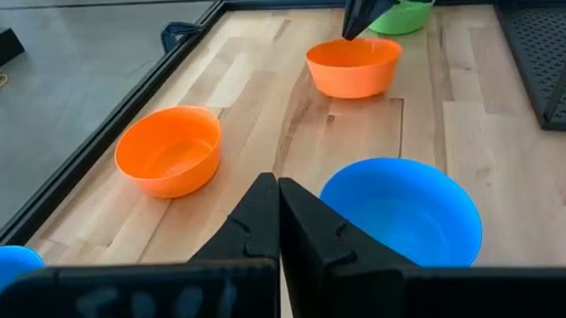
how wide would u say the orange bowl at (168, 155) is
Use cm. 11.5
In this picture, how far from the camera is the orange bowl at (168, 155) in cm? 44.2
Guess how far the perforated black tray at (541, 25) is from the lens. Use cm. 51.2
